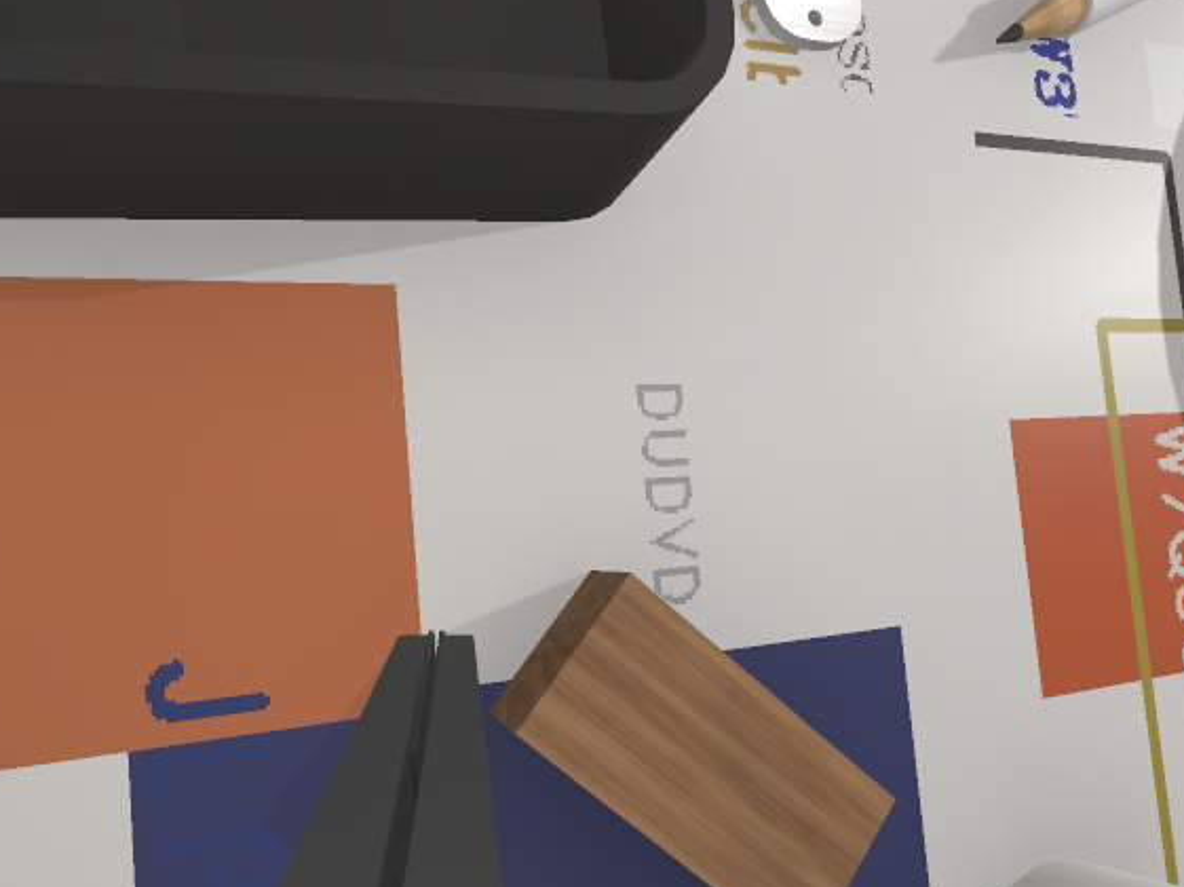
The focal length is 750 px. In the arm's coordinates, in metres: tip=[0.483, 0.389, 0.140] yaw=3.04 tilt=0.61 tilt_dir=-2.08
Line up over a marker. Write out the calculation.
Marker: pixel (1073, 11)
Where the gripper would land if it went straight down: (397, 625)
Error right in the image ~ 0.168 m
Error up in the image ~ 0.150 m
Image right, in the arm's axes = (cos(yaw), sin(yaw)) = (cos(3.04), sin(3.04)) = (-0.995, 0.101)
Image up, in the arm's axes = (-sin(yaw), cos(yaw)) = (-0.101, -0.995)
Move = error right * image right + error up * image up = 0.168 * (-0.995, 0.101) + 0.150 * (-0.101, -0.995) = (-0.182, -0.132) m
Target = tip + move = (0.483, 0.389) + (-0.182, -0.132) = (0.301, 0.257) m
Distance to move = sqrt((-0.182)**2 + (-0.132)**2) = 0.225 m
Already lined up (within 0.02 m)? 0.225 >= 0.02, so no
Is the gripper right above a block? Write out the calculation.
Block: pixel (695, 755)
Where the gripper would land if it went straight down: (397, 625)
Error right in the image ~ 0.051 m
Error up in the image ~ -0.024 m
Image right, in the arm's axes = (cos(yaw), sin(yaw)) = (cos(3.04), sin(3.04)) = (-0.995, 0.101)
Image up, in the arm's axes = (-sin(yaw), cos(yaw)) = (-0.101, -0.995)
Move = error right * image right + error up * image up = 0.051 * (-0.995, 0.101) + (-0.024) * (-0.101, -0.995) = (-0.048, 0.029) m
Target = tip + move = (0.483, 0.389) + (-0.048, 0.029) = (0.435, 0.418) m
Distance to move = sqrt((-0.048)**2 + 0.029**2) = 0.056 m
Lined up (within 0.02 m)? 0.056 >= 0.02, so no
